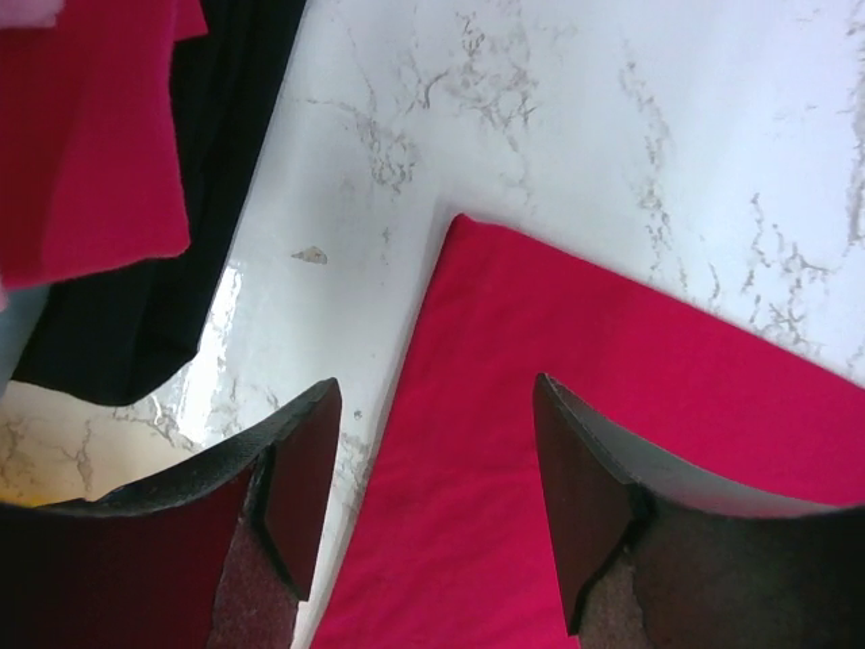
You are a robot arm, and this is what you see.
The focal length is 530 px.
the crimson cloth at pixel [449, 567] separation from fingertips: 109 mm
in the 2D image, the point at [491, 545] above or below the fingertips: below
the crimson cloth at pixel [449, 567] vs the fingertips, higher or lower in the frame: lower
